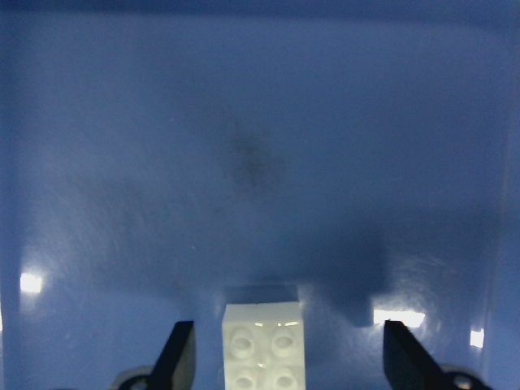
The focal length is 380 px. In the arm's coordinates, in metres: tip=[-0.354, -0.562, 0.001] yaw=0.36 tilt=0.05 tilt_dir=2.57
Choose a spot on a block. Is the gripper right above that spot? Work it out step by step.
Block: at (262, 333)
Going straight down, the gripper lands at: (291, 331)
Error right in the picture ≈ -0.012 m
Error up in the picture ≈ 0.006 m
Picture right, in the arm's axes = (cos(yaw), sin(yaw)) = (cos(0.36), sin(0.36)) = (0.936, 0.352)
Picture up, in the arm's axes = (-sin(yaw), cos(yaw)) = (-0.352, 0.936)
Move = error right · picture right + error up · picture up = -0.012 · (0.936, 0.352) + 0.006 · (-0.352, 0.936) = (-0.013, 0.001) m
New position = tip + move = (-0.354, -0.562) + (-0.013, 0.001) = (-0.367, -0.561) m
Length of the move = √((-0.013)² + 0.001²) = 0.013 m
Lined up (within 0.02 m)? 0.013 < 0.02, so yes
